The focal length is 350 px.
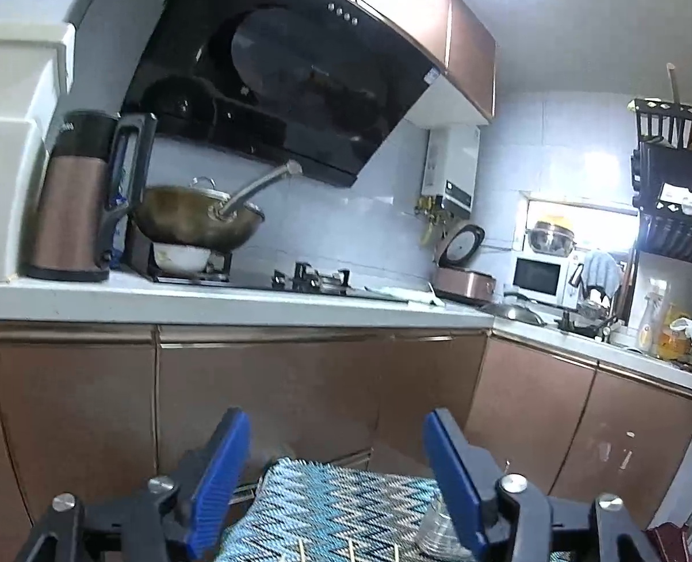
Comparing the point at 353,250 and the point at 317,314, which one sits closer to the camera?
the point at 317,314

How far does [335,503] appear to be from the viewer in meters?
0.541

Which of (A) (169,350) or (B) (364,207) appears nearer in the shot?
(A) (169,350)

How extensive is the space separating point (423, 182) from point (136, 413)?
1615 mm

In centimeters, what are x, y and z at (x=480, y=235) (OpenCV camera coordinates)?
(71.9, -25.6, 180.2)

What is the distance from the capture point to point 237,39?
0.673 m

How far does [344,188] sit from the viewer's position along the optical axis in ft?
4.626

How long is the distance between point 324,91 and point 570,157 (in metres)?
1.435

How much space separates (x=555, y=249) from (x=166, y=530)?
1904mm

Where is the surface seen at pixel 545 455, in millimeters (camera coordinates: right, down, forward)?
(736, 609, 1019)

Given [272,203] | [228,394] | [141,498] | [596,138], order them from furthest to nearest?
[596,138] → [272,203] → [228,394] → [141,498]

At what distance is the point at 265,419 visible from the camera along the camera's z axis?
614mm

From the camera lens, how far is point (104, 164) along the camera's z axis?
16.15 inches

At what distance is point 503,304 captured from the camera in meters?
1.320

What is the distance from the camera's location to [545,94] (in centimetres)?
165.8

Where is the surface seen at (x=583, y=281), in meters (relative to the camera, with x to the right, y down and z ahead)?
(1.006, -0.026, 1.255)

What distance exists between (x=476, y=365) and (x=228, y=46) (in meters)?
1.315

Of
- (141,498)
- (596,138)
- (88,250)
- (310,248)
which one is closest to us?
(141,498)

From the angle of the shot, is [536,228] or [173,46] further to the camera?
[536,228]

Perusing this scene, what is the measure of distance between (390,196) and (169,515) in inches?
63.87

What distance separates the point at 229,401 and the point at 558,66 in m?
2.097

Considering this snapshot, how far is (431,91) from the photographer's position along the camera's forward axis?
124.2 cm

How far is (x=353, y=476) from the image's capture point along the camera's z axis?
0.637 m
